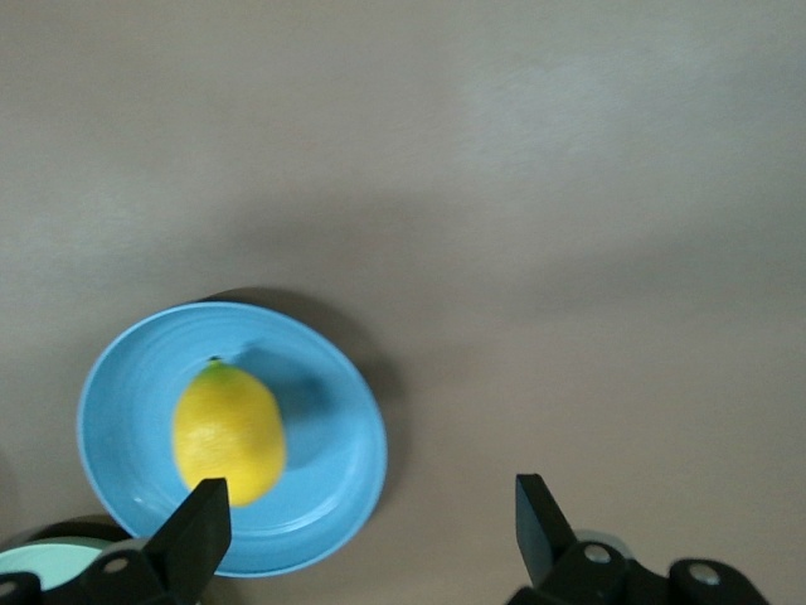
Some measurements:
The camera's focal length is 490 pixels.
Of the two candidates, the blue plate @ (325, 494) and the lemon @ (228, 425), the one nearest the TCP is the lemon.
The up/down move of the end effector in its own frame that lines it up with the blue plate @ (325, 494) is 0.092 m down.
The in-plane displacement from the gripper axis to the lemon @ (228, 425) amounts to 0.088 m left and 0.021 m down.
